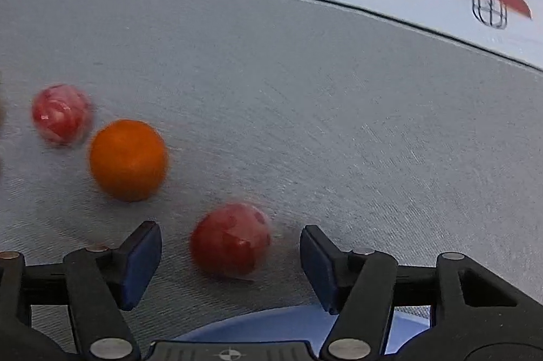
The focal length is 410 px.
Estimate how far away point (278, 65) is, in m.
0.234
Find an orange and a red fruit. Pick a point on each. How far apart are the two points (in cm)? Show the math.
Orange: pixel (128, 157), depth ≈ 17.2 cm
Red fruit: pixel (230, 242), depth ≈ 15.1 cm
Offset across the image ≈ 5.4 cm
Depth offset = 17.2 − 15.1 = 2.1 cm
Total distance = √(offset across the image² + depth offset²) = √(5.4² + 2.1²) = 5.8 cm
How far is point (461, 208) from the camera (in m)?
0.178
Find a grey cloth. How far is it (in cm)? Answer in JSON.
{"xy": [401, 139], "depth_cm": 20.2}
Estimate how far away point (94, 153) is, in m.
0.178
